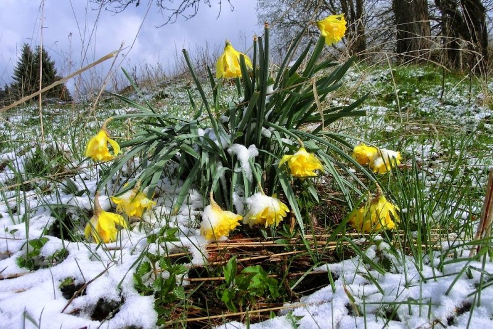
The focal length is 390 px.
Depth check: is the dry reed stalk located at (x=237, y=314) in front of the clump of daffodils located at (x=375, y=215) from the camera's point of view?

yep

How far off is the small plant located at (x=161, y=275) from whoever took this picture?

49.7 centimeters

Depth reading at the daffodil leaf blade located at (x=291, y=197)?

62.1 centimeters

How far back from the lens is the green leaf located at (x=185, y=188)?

63.7 centimeters

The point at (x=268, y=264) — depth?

57.7 centimeters

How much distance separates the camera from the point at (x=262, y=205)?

57.2 centimeters

